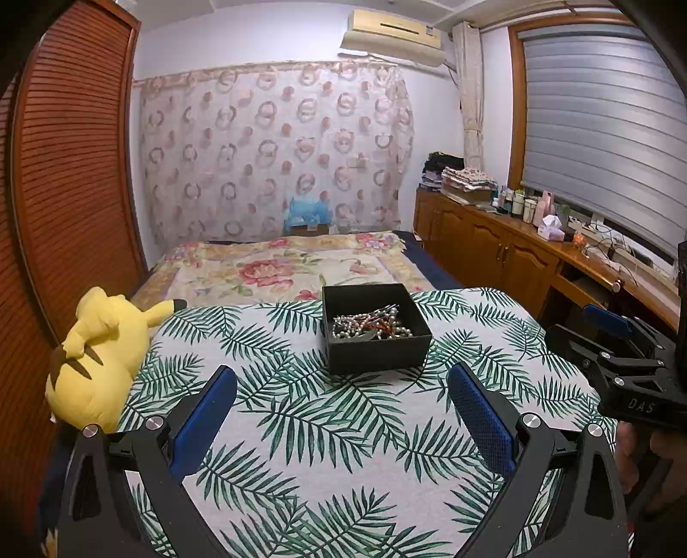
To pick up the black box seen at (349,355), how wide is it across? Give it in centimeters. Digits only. 14.6
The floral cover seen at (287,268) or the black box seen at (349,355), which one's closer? black box
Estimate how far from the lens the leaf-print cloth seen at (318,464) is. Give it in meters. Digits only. 0.220
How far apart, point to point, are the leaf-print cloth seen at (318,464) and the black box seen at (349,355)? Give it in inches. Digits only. 5.2
